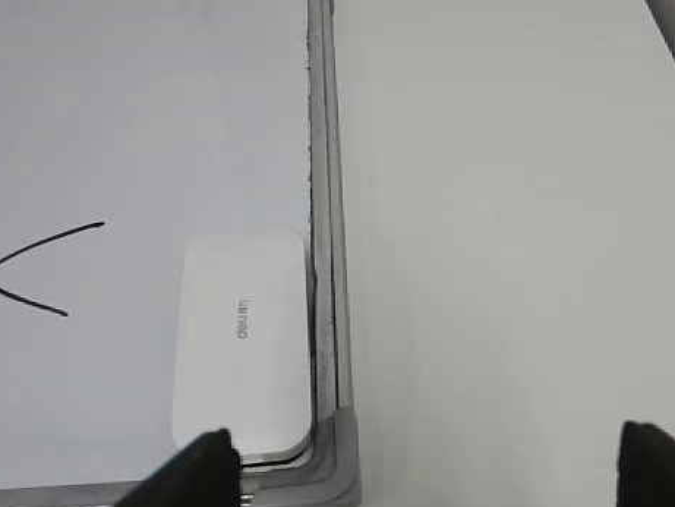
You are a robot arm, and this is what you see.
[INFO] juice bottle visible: nope
